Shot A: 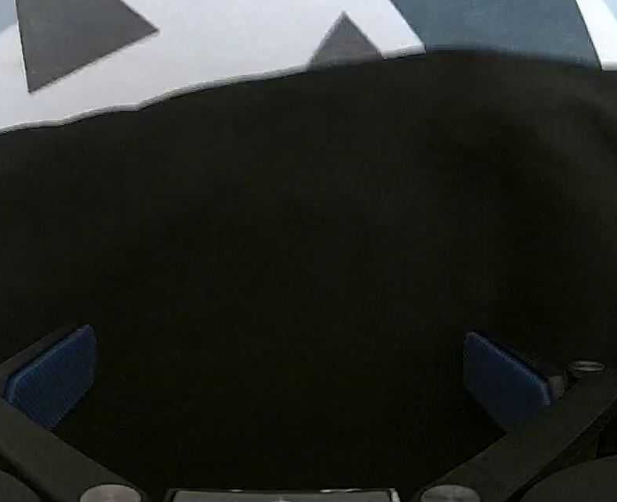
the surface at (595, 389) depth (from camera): 9.1 centimeters
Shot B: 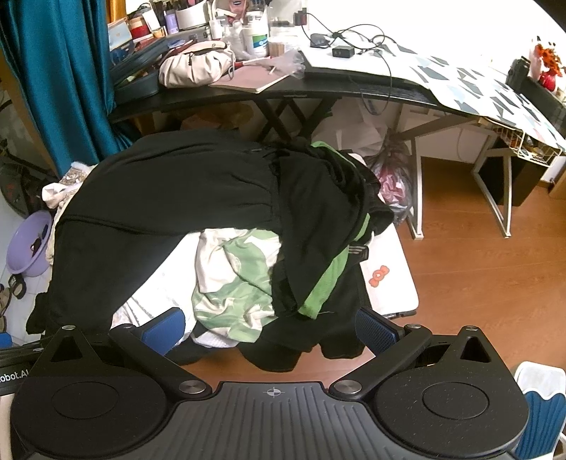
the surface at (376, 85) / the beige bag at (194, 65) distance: 47.6 centimeters
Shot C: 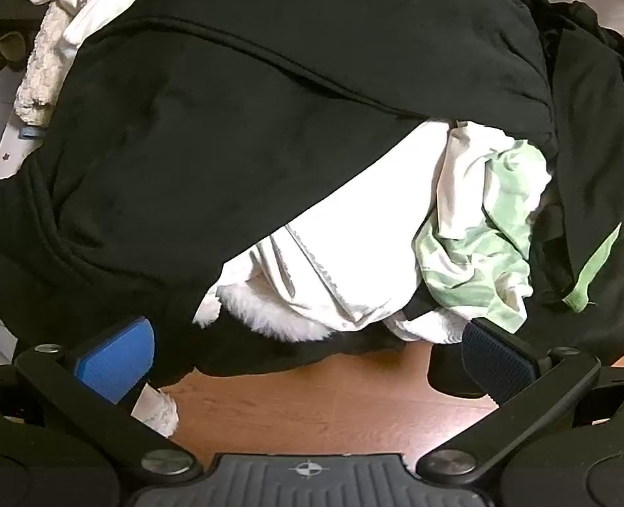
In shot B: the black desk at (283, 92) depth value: 56.6 centimeters
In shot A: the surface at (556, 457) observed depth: 7.3 centimeters
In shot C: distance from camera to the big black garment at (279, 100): 35.5 centimeters
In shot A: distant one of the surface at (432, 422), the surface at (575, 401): The surface at (432, 422)
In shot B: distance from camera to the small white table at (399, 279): 50.2 centimeters
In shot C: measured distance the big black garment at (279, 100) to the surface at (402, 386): 68.5 centimeters
